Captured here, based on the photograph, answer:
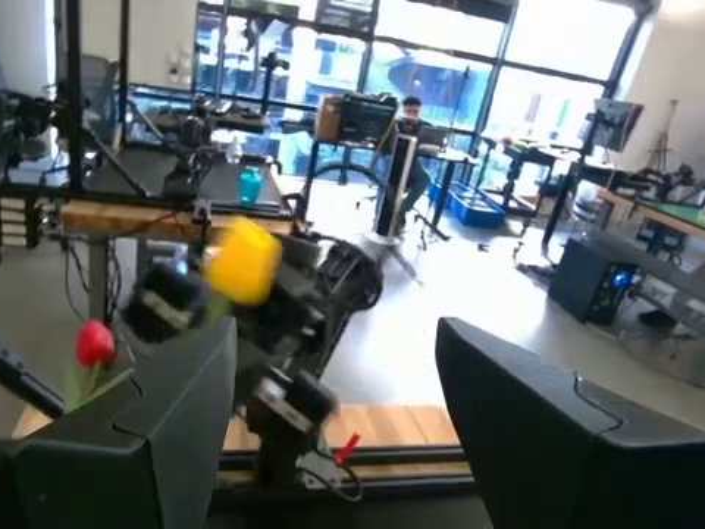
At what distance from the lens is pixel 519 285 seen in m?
3.89

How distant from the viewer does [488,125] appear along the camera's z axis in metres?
5.21

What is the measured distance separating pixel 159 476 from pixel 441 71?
5.33 m

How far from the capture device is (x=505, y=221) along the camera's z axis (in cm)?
523.8

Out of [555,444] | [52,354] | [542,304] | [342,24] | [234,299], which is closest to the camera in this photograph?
[555,444]

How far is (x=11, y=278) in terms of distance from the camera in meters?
2.40

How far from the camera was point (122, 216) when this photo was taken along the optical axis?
1398mm

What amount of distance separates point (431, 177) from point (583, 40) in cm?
214.4

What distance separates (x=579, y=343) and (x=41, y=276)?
327.1cm

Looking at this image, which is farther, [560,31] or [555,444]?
[560,31]

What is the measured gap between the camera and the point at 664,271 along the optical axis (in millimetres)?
3250

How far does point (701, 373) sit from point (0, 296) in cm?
401.7

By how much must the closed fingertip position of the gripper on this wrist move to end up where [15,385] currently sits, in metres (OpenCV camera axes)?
(-0.345, 0.108, 0.347)

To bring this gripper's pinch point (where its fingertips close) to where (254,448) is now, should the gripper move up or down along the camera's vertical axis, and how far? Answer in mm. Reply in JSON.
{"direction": "down", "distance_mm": 246}

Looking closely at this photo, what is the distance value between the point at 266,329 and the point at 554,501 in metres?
0.32

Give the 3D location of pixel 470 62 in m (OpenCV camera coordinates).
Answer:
(1.182, -2.047, 4.964)

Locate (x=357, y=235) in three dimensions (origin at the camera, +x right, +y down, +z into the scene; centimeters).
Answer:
(3.2, -24.8, 416.6)

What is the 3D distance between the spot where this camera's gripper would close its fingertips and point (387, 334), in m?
2.75

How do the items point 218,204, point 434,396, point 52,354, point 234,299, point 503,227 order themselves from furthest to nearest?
point 503,227 > point 434,396 > point 52,354 > point 218,204 > point 234,299

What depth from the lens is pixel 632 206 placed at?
11.572 ft

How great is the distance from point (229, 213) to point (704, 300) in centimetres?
293.3

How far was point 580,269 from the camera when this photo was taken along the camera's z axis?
3566 mm

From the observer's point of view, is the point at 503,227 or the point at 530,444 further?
the point at 503,227

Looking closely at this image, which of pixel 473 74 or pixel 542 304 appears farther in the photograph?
pixel 473 74

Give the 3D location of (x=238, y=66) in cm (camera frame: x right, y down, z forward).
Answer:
(-108.0, -186.8, 441.3)

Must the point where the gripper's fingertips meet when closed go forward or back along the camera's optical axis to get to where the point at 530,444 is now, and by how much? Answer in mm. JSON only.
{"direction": "back", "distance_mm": 34}

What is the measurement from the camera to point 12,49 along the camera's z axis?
387.0cm
